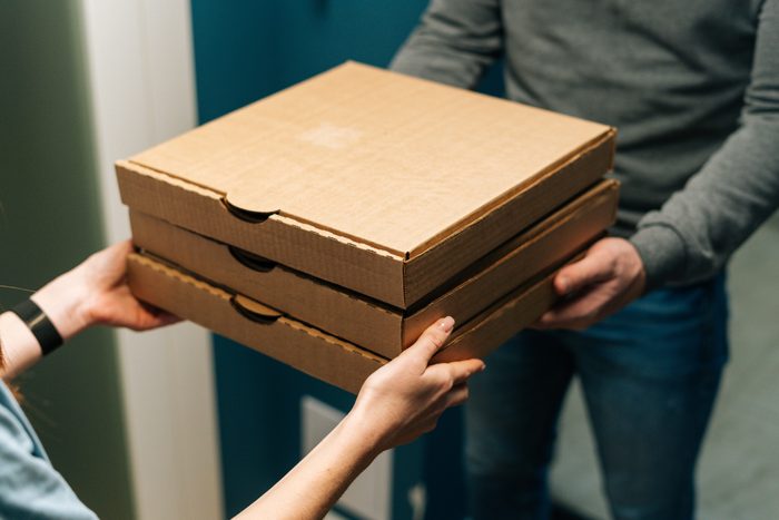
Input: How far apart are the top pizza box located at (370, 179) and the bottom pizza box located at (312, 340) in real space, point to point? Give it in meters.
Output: 0.148 meters.
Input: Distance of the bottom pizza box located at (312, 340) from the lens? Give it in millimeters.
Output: 1351 millimeters.
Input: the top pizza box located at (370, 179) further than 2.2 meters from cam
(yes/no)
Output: No.
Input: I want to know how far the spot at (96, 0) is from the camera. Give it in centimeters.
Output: 170.1 centimeters.
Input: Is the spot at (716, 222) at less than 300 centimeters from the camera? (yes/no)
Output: Yes.
